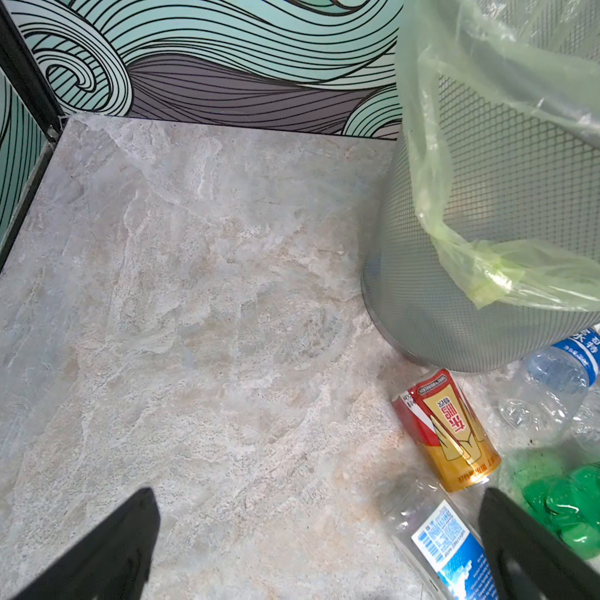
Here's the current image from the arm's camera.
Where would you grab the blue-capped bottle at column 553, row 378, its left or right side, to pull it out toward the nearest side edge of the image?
Right

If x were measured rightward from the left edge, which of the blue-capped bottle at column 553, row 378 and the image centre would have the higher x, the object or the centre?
The object

